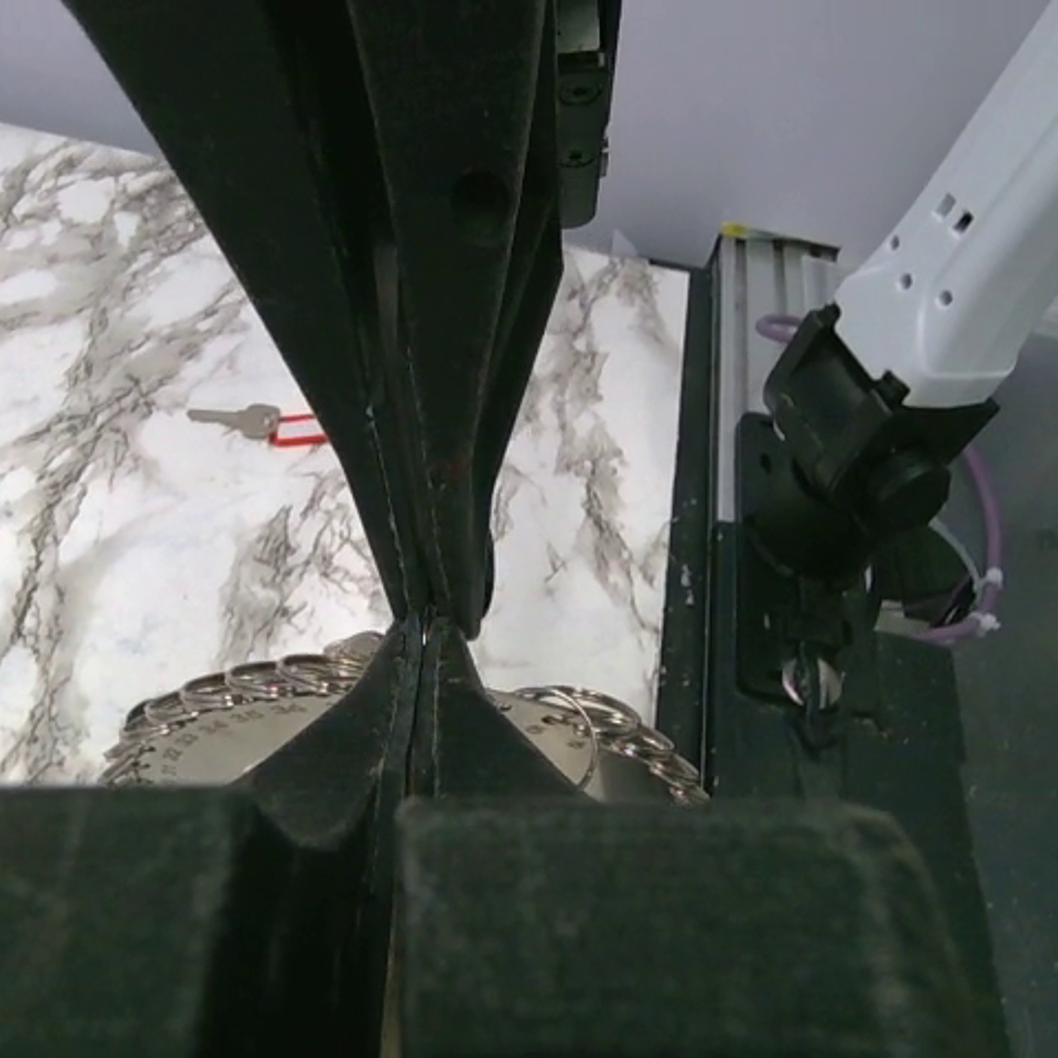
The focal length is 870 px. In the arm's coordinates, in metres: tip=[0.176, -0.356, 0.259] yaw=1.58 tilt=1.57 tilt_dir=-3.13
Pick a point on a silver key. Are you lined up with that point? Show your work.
Silver key: at (261, 419)
Spot straight below the gripper: (383, 982)
Gap right in the image ≈ -0.089 m
Gap up in the image ≈ 0.291 m
Image right, in the arm's axes = (cos(yaw), sin(yaw)) = (cos(1.58), sin(1.58)) = (-0.009, 1.000)
Image up, in the arm's axes = (-sin(yaw), cos(yaw)) = (-1.000, -0.009)
Move = gap right × image right + gap up × image up = -0.089 × (-0.009, 1.000) + 0.291 × (-1.000, -0.009) = (-0.290, -0.092) m
New position = tip + move = (0.176, -0.356) + (-0.290, -0.092) = (-0.114, -0.448) m
Distance to move = √((-0.290)² + (-0.092)²) = 0.304 m
Lined up (within 0.02 m)? 0.304 ≥ 0.02, so no
